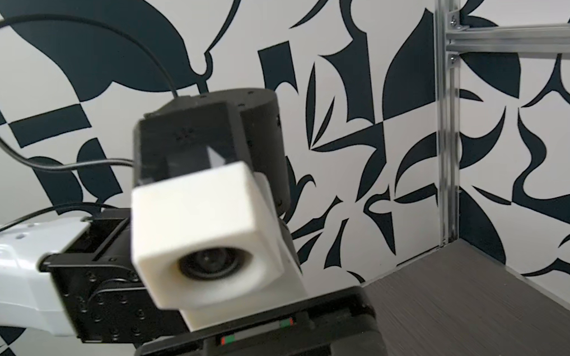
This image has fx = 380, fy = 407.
So how far is the point at (421, 13) from the point at (429, 14)? Use centimetres. Roughly is fine. Digits only.
2

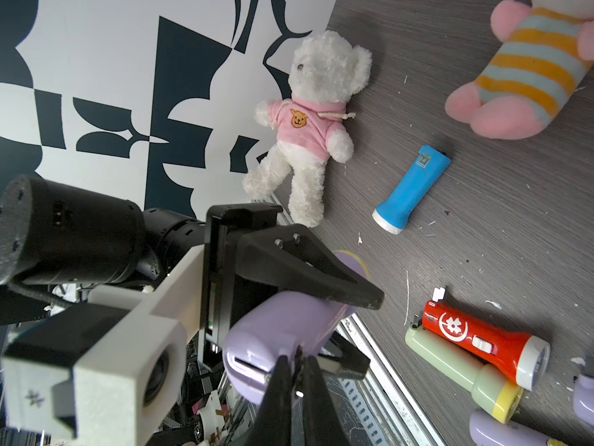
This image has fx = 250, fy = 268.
So how far is the point at (182, 235) from the point at (142, 117)? Use centimetres. Roughly is fine. Digits only.
45

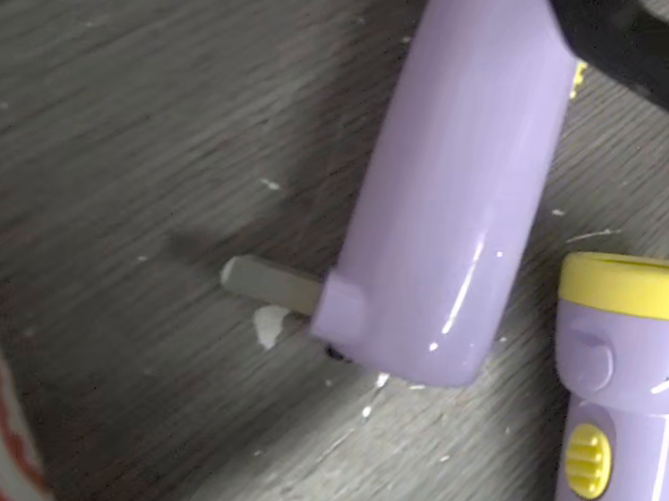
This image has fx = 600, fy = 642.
So how far is the point at (156, 397) from the point at (232, 216)? Use centimetres. Roughly is fine. Digits only.
4

